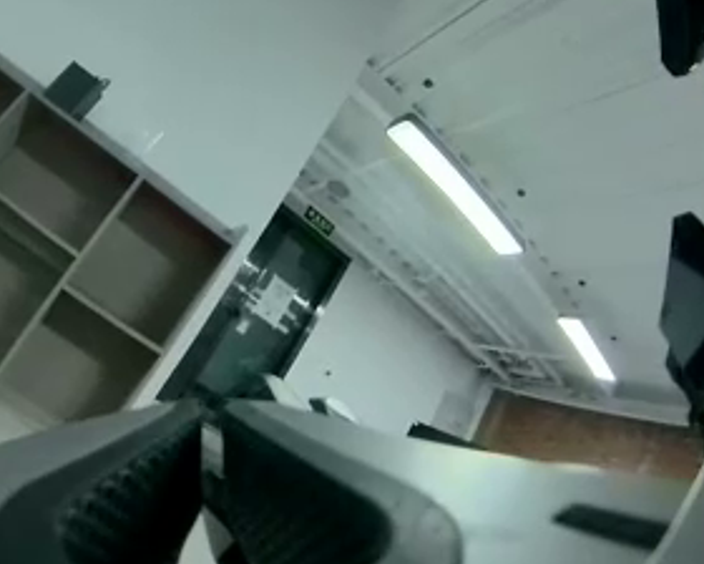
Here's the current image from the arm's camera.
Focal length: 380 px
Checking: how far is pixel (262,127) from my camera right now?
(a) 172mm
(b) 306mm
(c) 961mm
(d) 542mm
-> c
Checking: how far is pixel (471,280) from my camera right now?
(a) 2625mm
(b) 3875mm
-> b
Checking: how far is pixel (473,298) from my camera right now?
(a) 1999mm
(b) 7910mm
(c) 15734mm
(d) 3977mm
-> d
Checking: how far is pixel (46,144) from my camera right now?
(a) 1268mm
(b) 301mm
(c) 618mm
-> c
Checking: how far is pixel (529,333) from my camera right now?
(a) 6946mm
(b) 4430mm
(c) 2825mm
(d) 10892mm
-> b
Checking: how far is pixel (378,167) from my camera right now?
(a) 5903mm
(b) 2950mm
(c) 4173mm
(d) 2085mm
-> b
